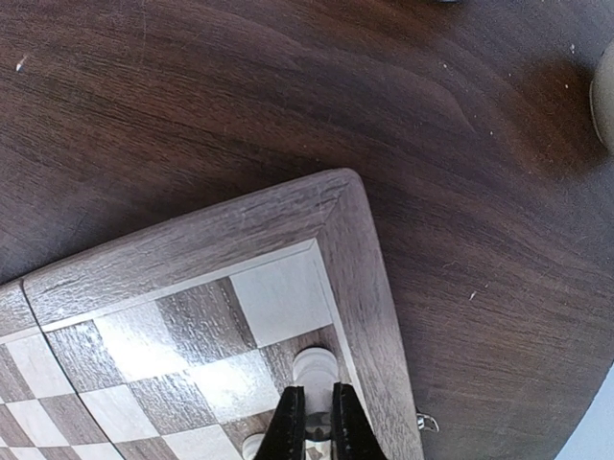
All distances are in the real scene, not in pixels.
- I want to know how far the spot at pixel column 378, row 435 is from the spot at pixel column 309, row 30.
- 19.1 cm
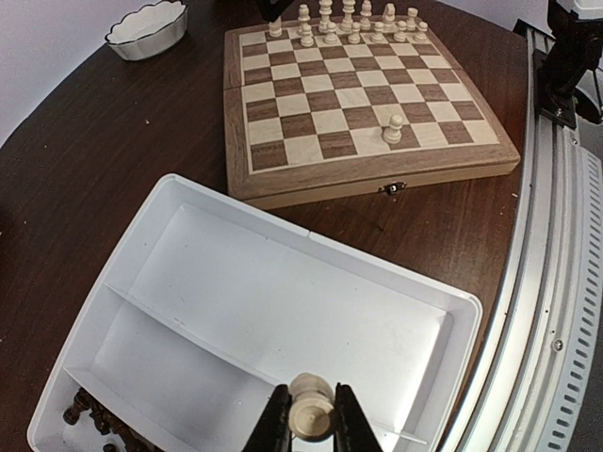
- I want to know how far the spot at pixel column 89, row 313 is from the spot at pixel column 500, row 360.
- 32.9 cm
